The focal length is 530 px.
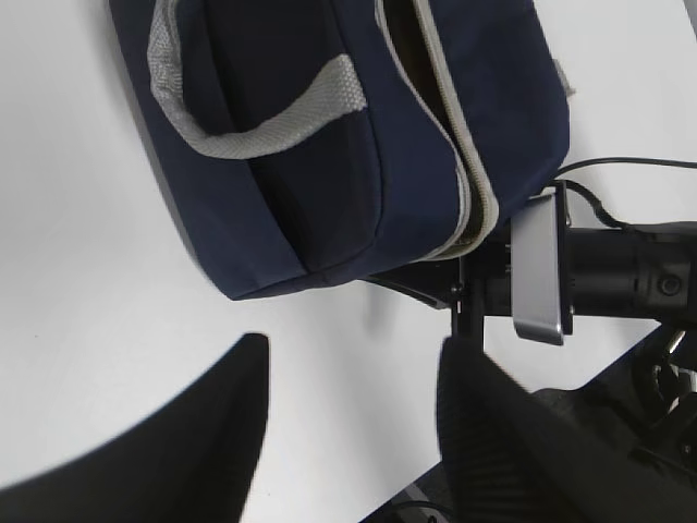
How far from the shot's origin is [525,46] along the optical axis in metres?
0.228

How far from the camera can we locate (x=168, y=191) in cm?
36.8

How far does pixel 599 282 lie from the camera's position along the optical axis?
0.257 metres

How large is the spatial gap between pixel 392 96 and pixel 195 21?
0.402 feet

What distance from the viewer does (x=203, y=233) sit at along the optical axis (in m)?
0.341

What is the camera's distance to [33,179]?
0.339 meters

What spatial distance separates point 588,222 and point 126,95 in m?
0.420

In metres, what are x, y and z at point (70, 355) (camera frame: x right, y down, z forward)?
(-0.172, 0.069, 0.334)

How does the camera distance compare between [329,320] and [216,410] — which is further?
[329,320]

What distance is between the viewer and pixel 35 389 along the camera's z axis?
0.323 metres

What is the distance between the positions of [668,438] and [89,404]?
0.478 meters

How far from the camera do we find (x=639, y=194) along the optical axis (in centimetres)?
56.0

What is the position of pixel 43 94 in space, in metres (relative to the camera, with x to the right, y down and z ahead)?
(-0.197, -0.096, 0.348)

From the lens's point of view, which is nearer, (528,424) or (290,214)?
(528,424)

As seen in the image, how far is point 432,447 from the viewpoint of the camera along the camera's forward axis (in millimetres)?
428

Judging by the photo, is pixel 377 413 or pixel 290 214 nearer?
pixel 290 214

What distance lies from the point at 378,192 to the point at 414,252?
38 millimetres
